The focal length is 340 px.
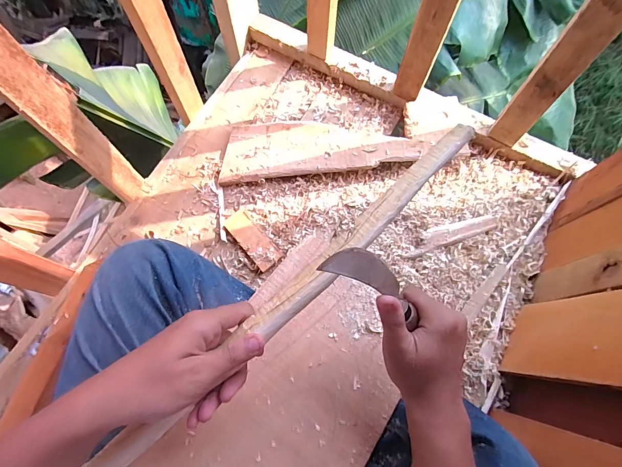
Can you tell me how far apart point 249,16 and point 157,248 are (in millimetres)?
599

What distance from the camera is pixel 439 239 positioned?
59.3 cm

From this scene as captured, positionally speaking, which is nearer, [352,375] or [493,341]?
[352,375]

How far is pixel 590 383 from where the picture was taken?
1.180ft

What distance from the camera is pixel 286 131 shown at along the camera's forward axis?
660 mm

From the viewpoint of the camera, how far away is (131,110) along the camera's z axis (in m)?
1.068

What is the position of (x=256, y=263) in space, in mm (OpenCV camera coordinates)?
(-96, 53, 594)

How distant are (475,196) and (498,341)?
0.259 meters

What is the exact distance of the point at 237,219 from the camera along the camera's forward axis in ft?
2.022

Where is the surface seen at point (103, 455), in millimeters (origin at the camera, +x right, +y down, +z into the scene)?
(-175, 187, 285)

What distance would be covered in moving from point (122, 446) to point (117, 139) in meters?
0.895

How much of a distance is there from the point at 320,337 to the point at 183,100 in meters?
0.524

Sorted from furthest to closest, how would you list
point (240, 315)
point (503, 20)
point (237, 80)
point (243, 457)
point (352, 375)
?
1. point (503, 20)
2. point (237, 80)
3. point (352, 375)
4. point (243, 457)
5. point (240, 315)

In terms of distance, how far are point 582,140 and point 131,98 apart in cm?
263.2

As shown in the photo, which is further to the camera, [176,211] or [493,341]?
[176,211]

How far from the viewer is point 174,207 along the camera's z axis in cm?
64.0

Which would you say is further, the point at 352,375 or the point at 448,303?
the point at 448,303

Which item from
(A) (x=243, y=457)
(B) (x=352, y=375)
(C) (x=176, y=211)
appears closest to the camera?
(A) (x=243, y=457)

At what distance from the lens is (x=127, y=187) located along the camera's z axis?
0.616 meters

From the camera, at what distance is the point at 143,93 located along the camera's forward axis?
44.92 inches

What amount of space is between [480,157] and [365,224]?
50.5cm

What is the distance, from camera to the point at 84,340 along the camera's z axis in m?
0.352

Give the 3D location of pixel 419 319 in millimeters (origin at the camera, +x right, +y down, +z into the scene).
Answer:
(93, 73, 289)
